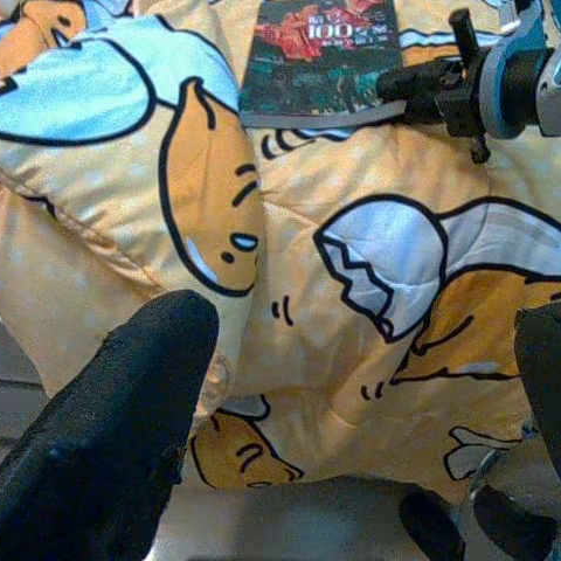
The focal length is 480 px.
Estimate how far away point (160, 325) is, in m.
0.08
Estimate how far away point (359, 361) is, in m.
0.43
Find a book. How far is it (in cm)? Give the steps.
Location: (320, 53)
Edges: (248, 64), (401, 64)
Size in pixels = 401 - 248 = 153 px
True size: about 14.1 cm
Depth = focal length * true size / size in pixels = 480 * 14.1 / 153 = 44.2 cm
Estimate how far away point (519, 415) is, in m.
0.48
